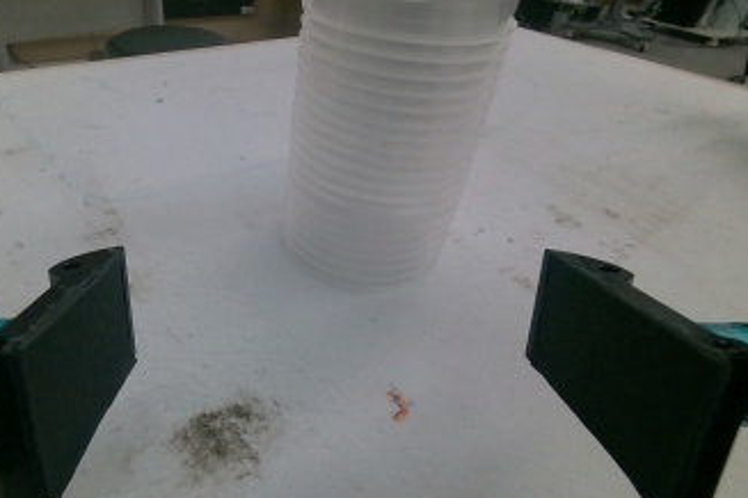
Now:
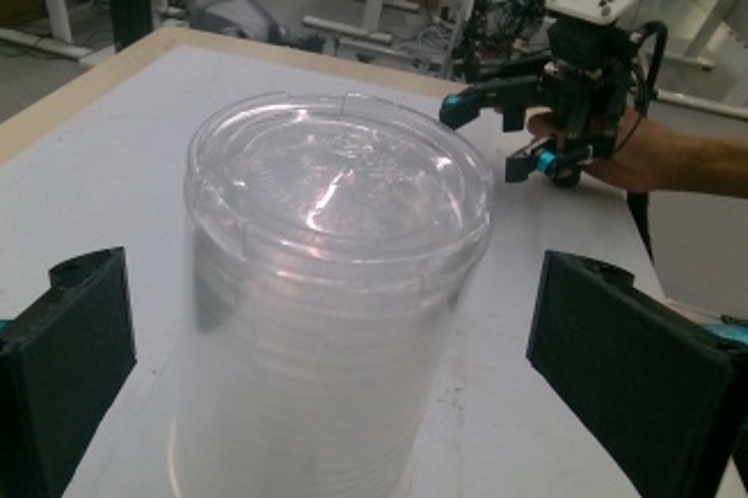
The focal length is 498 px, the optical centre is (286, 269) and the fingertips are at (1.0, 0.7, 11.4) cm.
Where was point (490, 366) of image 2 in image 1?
[686, 249]
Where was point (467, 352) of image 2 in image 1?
[663, 232]
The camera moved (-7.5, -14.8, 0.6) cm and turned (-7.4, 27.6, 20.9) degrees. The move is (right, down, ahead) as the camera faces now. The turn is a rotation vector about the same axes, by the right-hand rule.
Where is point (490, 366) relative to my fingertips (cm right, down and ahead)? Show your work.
Match in image 1: (686, 249)
Lens distortion: small
Without the rotation = (686, 249) rotated by (7.4, -27.6, -20.9) degrees = (357, 117)
Shift in y = 117 − 366 = -249 px
Pixels from centre = 117 − 269 = -152 px
Depth = (focal length × move down − pixels from centre × move ahead) / shift = (498 × (-14.8) − (-152) × 0.6) / (-249) = (-7370.4 − (-91.2)) / (-249) = -7279.2 / (-249) = 29.2 cm
Right of the camera = (x − centre x) × depth / focal length = (490 − 286) × 29.2 / 498 = 12.0 cm
Down from the camera = (y − centre y) × depth / focal length = (366 − 269) × 29.2 / 498 = 5.7 cm
Offset = (right, down, depth) − fingertips = (12.0, 5.7, 29.2) − (1.0, 0.7, 11.4) = (11.0, 5.0, 17.8) cm
Between the fingers? no
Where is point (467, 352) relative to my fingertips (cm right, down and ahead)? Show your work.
Match in image 1: (663, 232)
Lens distortion: small
Without the rotation = (663, 232) rotated by (7.4, -27.6, -20.9) degrees = (339, 107)
Shift in y = 107 − 352 = -245 px
Pixels from centre = 107 − 269 = -162 px
Depth = (focal length × move down − pixels from centre × move ahead) / shift = (498 × (-14.8) − (-162) × 0.6) / (-245) = (-7370.4 − (-97.2)) / (-245) = -7273.2 / (-245) = 29.7 cm
Right of the camera = (x − centre x) × depth / focal length = (467 − 286) × 29.7 / 498 = 10.8 cm
Down from the camera = (y − centre y) × depth / focal length = (352 − 269) × 29.7 / 498 = 5.0 cm
Offset = (right, down, depth) − fingertips = (10.8, 5.0, 29.7) − (1.0, 0.7, 11.4) = (9.8, 4.3, 18.3) cm
Between the fingers? no
